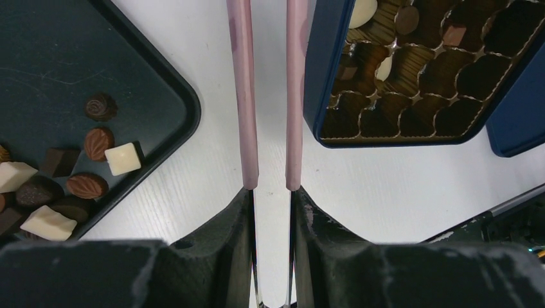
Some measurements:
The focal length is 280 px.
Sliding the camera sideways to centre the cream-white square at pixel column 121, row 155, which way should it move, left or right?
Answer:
Left
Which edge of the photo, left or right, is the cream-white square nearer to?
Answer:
Left
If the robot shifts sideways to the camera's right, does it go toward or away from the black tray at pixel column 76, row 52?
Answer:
Away from
